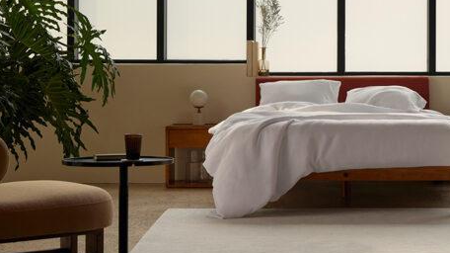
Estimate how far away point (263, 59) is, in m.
7.43
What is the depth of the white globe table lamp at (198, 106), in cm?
718.0
